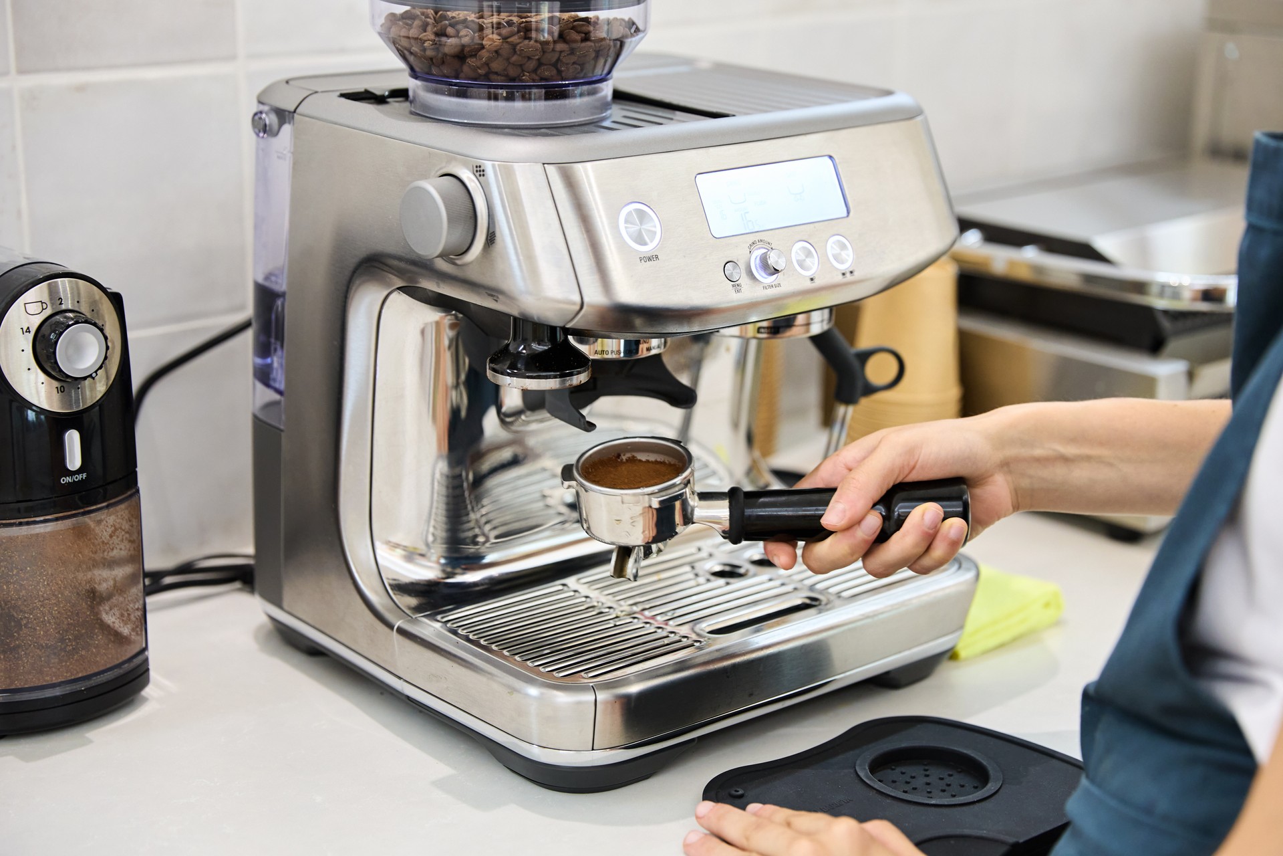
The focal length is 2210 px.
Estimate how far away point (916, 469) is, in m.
1.160
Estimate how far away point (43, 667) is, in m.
1.148
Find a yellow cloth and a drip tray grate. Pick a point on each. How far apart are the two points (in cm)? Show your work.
Yellow cloth: at (1006, 611), depth ≈ 130.8 cm
Drip tray grate: at (651, 612), depth ≈ 119.4 cm
Offset in the image plane ≈ 21.2 cm
Depth offset = 130.8 - 119.4 = 11.4 cm
Total distance = sqrt(offset in the image plane^2 + depth offset^2) = sqrt(21.2^2 + 11.4^2) = 24.1 cm
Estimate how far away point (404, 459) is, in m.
1.180
